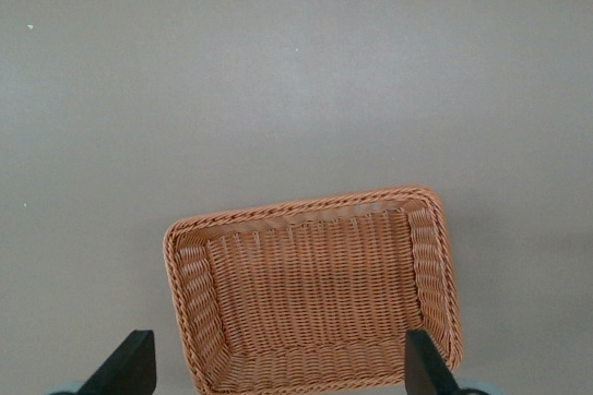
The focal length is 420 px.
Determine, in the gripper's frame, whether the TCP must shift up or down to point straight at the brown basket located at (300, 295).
Down
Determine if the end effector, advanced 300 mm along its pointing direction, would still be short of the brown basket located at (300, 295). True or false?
True
